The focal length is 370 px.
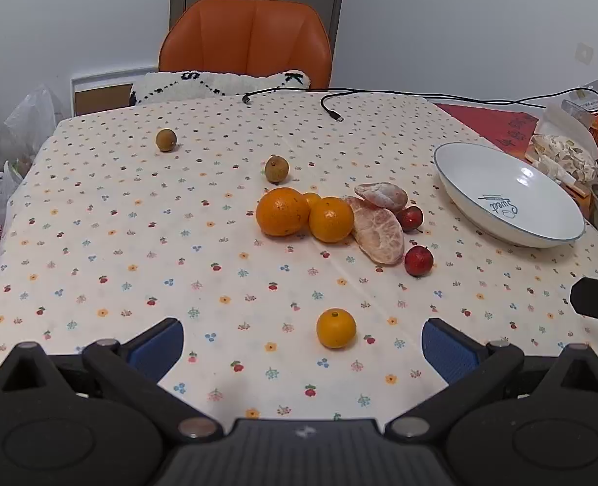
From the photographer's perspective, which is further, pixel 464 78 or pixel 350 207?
pixel 464 78

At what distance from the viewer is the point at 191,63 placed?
2.943ft

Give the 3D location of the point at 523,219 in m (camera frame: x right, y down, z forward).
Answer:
(0.273, -0.028, 0.383)

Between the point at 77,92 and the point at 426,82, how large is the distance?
154.3 centimetres

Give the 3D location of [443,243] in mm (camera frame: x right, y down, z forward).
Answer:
(140, 1, 335)

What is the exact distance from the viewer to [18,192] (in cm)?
31.9

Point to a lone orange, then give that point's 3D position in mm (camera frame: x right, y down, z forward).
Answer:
(335, 328), at (23, 54, 224)

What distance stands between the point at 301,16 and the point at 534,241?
899mm

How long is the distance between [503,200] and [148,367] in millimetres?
442

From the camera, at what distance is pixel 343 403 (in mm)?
203

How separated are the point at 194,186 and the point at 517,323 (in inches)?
13.10

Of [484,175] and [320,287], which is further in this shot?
[484,175]

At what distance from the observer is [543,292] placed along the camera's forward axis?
0.967ft

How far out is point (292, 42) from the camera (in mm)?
915

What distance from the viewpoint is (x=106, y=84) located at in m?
1.401

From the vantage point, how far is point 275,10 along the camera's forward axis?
90.2cm

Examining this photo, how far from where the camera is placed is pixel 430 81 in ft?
4.176

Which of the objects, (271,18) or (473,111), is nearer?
(473,111)
